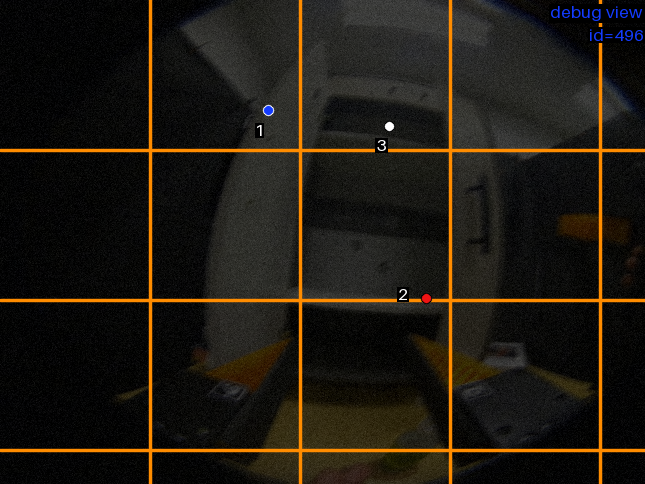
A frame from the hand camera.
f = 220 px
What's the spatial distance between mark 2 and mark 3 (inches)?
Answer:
23.7 inches
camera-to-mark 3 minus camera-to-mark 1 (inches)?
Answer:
15.0 inches
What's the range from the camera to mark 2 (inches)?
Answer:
20.5 inches
